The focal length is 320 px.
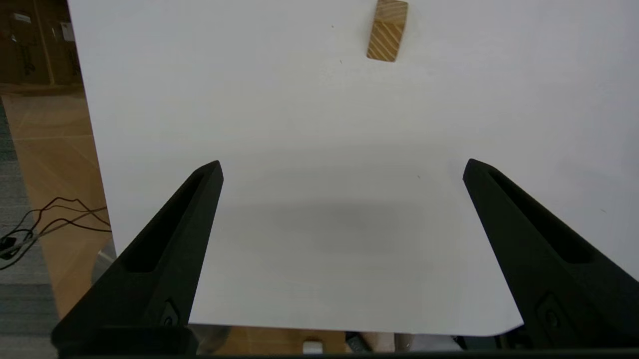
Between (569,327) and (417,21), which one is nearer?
(569,327)

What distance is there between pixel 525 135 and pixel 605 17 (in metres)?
0.102

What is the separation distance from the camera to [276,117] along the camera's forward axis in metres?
0.297

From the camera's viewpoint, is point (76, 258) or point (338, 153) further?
point (76, 258)

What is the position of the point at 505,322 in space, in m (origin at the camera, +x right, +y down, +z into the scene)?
(0.179, 0.137, 0.315)

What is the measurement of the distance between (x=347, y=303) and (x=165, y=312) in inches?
11.04

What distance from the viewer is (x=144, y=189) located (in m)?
0.331

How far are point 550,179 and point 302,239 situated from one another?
231mm

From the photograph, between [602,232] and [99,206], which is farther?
[99,206]

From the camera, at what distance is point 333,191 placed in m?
0.306

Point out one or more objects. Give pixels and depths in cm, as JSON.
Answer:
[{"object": "wedge", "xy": [388, 31], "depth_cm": 25.1}]

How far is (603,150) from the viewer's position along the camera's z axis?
26.9 cm

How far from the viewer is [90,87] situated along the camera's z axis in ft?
1.024

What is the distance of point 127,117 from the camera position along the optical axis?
0.314 m

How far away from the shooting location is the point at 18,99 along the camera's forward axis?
1121mm

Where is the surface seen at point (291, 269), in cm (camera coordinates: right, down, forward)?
(-3.3, 8.8, 33.0)

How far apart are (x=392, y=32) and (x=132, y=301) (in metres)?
0.252

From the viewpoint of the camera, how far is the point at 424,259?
31.0 cm
